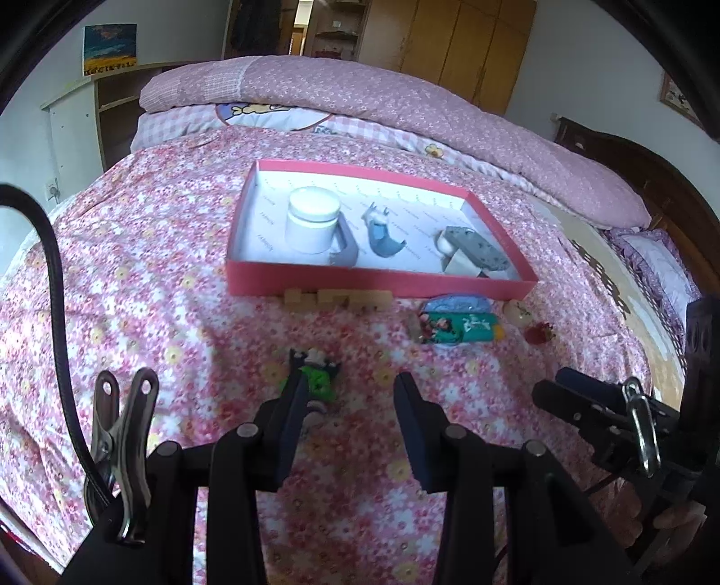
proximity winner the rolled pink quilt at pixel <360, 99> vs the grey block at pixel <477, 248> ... The grey block.
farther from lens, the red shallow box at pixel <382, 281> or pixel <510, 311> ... Pixel <510, 311>.
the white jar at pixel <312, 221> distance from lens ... 7.7 inches.
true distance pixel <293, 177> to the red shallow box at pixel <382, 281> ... 7.1 inches.
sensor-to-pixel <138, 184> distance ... 9.9 inches.
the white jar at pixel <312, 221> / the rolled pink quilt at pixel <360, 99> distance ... 19.1 inches.
